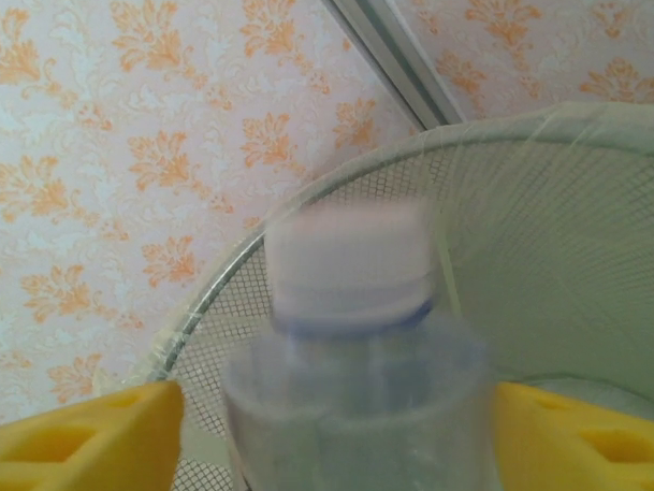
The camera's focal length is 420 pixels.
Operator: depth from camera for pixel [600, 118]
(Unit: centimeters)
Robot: 11.5 cm
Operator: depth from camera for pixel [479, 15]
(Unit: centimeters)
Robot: 28.6 cm
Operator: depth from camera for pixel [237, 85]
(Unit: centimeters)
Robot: 35.4 cm
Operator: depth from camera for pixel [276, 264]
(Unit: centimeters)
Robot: 21.0 cm
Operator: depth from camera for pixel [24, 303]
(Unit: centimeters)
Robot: 34.7 cm
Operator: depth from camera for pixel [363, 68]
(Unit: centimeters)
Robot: 39.9 cm
